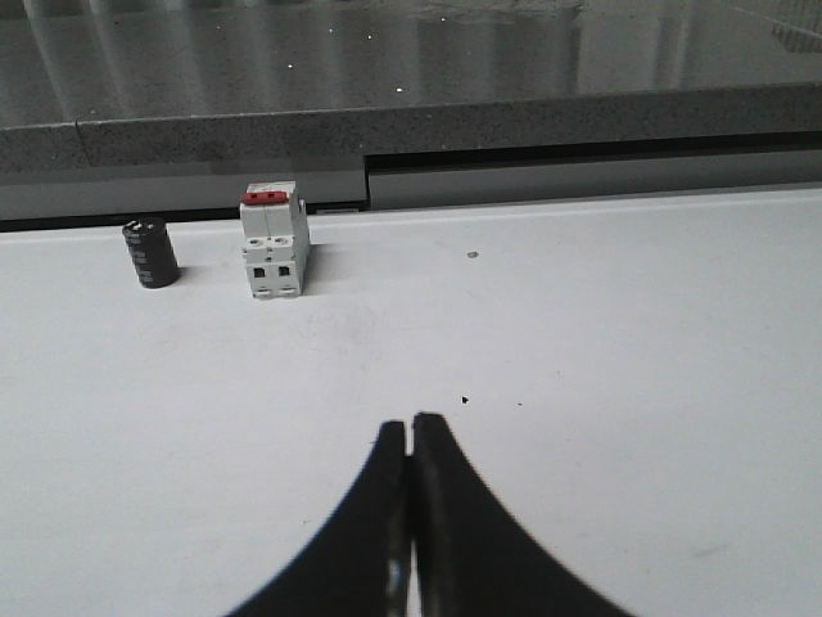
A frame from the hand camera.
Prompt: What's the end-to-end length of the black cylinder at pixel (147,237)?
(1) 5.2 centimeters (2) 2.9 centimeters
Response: 1

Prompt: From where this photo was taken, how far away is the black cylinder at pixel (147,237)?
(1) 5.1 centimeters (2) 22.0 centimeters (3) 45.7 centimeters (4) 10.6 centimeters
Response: 3

